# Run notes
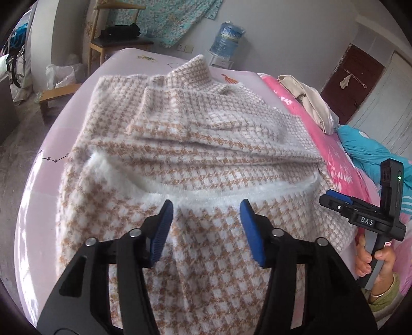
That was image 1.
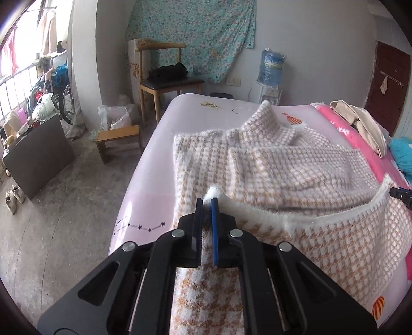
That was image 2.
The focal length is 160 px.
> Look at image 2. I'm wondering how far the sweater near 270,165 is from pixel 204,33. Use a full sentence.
The real-world distance between pixel 204,33 and the sweater near 270,165 is approximately 1658 mm.
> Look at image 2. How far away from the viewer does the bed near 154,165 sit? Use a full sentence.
The distance from the camera to the bed near 154,165 is 263 mm.
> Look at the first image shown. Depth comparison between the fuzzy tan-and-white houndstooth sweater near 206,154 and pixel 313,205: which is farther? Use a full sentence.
Seen from the camera, of the fuzzy tan-and-white houndstooth sweater near 206,154 and pixel 313,205 the further one is pixel 313,205.
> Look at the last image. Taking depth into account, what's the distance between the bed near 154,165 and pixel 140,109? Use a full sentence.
A string stretched from the bed near 154,165 to pixel 140,109 would measure 1383 mm.
